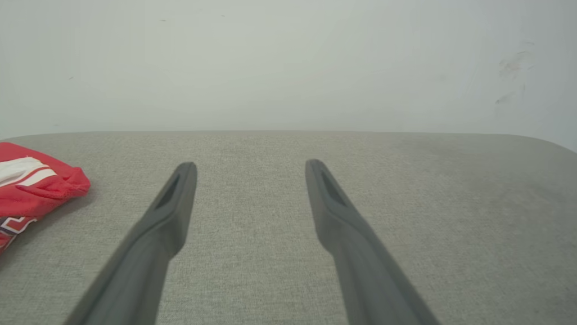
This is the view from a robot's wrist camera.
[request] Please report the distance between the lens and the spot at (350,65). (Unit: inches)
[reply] That's 25.1 in.
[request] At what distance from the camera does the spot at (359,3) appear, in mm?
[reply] It's 571 mm away.
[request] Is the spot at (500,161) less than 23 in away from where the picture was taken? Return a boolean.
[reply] True
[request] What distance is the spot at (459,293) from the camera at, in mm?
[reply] I'd estimate 241 mm.
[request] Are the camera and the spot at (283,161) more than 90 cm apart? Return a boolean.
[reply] False
